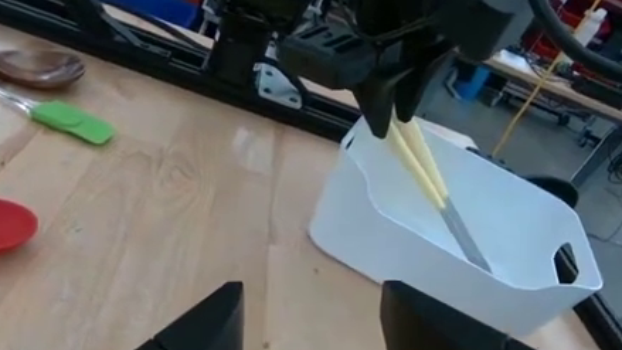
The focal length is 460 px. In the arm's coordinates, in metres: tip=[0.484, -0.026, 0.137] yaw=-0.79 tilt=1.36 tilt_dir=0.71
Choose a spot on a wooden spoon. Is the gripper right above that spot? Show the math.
Wooden spoon: pixel (40, 68)
Where the gripper would land: below the image
Error right in the image ≈ -0.185 m
Error up in the image ≈ 0.318 m
Image right, in the arm's axes = (cos(yaw), sin(yaw)) = (cos(-0.79), sin(-0.79)) = (0.704, -0.710)
Image up, in the arm's axes = (-sin(yaw), cos(yaw)) = (0.710, 0.704)
Move = error right × image right + error up × image up = -0.185 × (0.704, -0.710) + 0.318 × (0.710, 0.704) = (0.096, 0.355) m
Goal = tip + move = (0.484, -0.026) + (0.096, 0.355) = (0.580, 0.329) m
Distance to move = √(0.096² + 0.355²) = 0.368 m
Lined up (within 0.02 m)? 0.368 ≥ 0.02, so no
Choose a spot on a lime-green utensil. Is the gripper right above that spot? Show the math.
Lime-green utensil: pixel (55, 114)
Where the gripper would land: below the image
Error right in the image ≈ -0.149 m
Error up in the image ≈ 0.262 m
Image right, in the arm's axes = (cos(yaw), sin(yaw)) = (cos(-0.79), sin(-0.79)) = (0.704, -0.710)
Image up, in the arm's axes = (-sin(yaw), cos(yaw)) = (0.710, 0.704)
Move = error right × image right + error up × image up = -0.149 × (0.704, -0.710) + 0.262 × (0.710, 0.704) = (0.081, 0.290) m
Goal = tip + move = (0.484, -0.026) + (0.081, 0.290) = (0.565, 0.264) m
Distance to move = √(0.081² + 0.290²) = 0.301 m
Lined up (within 0.02 m)? 0.301 ≥ 0.02, so no
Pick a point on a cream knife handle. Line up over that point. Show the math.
Cream knife handle: pixel (398, 145)
Where the gripper would land: below the image
Error right in the image ≈ 0.115 m
Error up in the image ≈ 0.259 m
Image right, in the arm's axes = (cos(yaw), sin(yaw)) = (cos(-0.79), sin(-0.79)) = (0.704, -0.710)
Image up, in the arm's axes = (-sin(yaw), cos(yaw)) = (0.710, 0.704)
Move = error right × image right + error up × image up = 0.115 × (0.704, -0.710) + 0.259 × (0.710, 0.704) = (0.265, 0.101) m
Goal = tip + move = (0.484, -0.026) + (0.265, 0.101) = (0.749, 0.075) m
Distance to move = √(0.265² + 0.101²) = 0.284 m
Lined up to begin with (within 0.02 m)? 0.284 ≥ 0.02, so no
